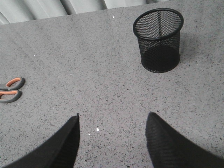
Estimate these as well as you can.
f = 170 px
the bucket @ <159, 40> depth estimate: 29 cm
width of the bucket @ <159, 40> in scene: 8 cm
the bucket @ <159, 40> measured length: 13 cm
